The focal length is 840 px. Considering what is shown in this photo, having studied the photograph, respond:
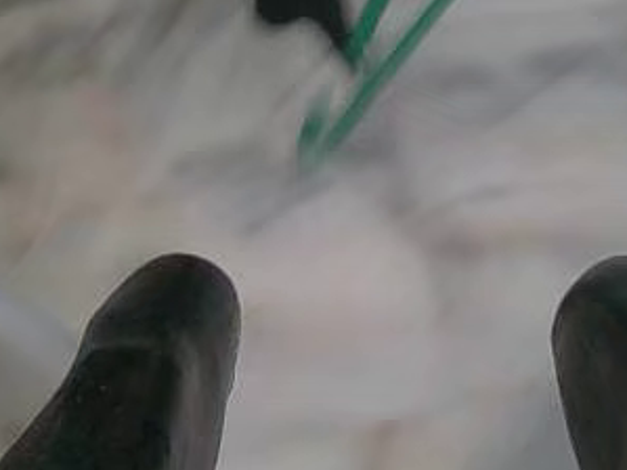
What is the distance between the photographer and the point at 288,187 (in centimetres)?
94.1

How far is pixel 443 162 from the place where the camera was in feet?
2.980

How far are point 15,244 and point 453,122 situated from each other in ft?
1.728

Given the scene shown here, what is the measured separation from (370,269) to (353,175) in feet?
0.367

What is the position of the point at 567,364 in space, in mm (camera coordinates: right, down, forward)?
(30, 15, 100)

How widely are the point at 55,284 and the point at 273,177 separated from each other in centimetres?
27.7

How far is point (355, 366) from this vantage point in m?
0.847

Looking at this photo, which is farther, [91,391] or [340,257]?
[340,257]

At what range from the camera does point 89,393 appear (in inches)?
2.73

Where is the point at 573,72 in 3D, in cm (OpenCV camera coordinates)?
(28.2, -17.6, 91.2)

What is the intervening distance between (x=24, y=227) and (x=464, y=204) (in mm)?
516

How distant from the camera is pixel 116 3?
1116 mm

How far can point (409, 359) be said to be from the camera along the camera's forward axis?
2.742 ft

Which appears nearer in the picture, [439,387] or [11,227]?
[439,387]

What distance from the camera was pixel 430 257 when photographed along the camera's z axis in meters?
0.873

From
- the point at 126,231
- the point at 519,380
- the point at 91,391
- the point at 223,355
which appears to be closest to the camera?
the point at 91,391

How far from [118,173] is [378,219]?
1.053 ft

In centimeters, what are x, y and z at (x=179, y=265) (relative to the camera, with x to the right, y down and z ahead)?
(-1.5, 0.3, 9.6)

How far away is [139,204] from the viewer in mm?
978

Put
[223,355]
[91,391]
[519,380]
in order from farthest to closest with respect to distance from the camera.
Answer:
[519,380]
[223,355]
[91,391]

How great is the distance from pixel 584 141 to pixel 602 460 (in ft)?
2.765

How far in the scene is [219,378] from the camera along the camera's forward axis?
9.2cm
